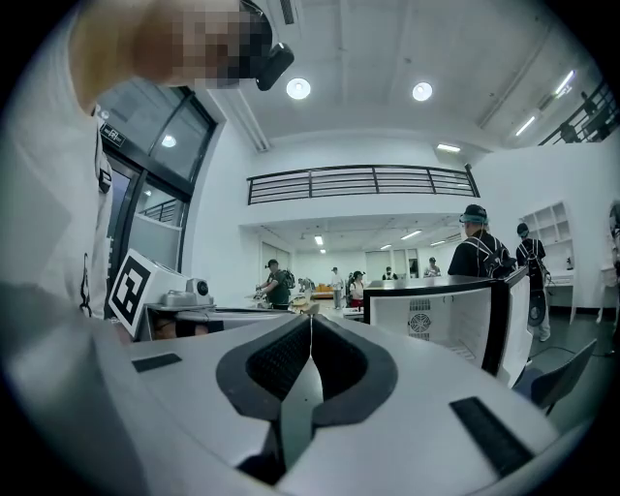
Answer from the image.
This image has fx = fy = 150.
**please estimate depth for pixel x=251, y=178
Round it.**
348 centimetres from the camera.

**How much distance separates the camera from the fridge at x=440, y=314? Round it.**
Estimated at 46 centimetres.

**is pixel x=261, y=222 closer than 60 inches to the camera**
No

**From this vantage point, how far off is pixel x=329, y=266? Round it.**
Roughly 542 centimetres from the viewpoint.

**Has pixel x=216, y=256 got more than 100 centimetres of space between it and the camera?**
Yes

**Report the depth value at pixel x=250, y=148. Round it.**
It's about 343 centimetres away.

